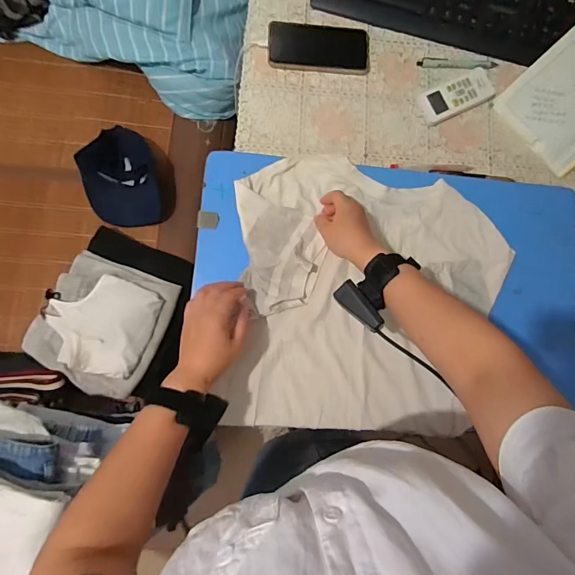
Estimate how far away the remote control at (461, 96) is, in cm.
64.5
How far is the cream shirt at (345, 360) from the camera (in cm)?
57.0
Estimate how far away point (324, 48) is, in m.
0.616
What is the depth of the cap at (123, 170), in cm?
87.8
